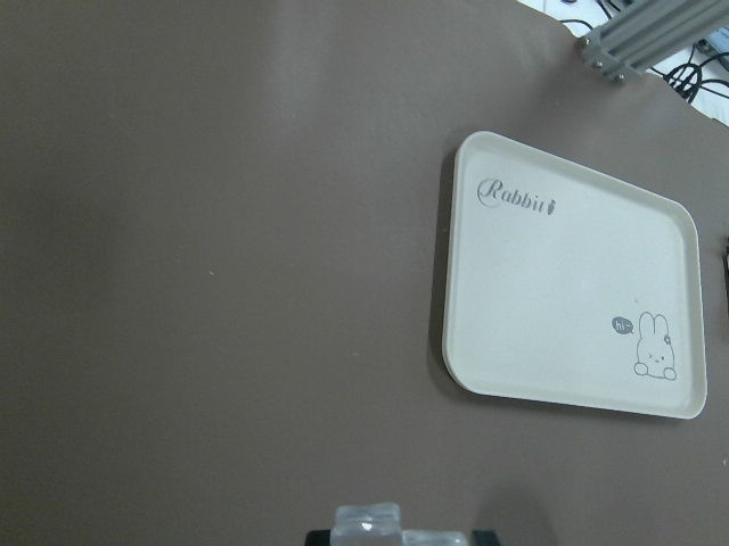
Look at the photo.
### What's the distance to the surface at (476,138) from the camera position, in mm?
448 mm.

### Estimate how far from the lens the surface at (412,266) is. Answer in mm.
406 mm.

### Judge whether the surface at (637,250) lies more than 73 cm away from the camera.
No.

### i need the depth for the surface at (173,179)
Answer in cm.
33.9 cm.

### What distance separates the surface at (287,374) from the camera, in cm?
34.7 cm.

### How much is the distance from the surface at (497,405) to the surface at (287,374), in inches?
6.8 in.

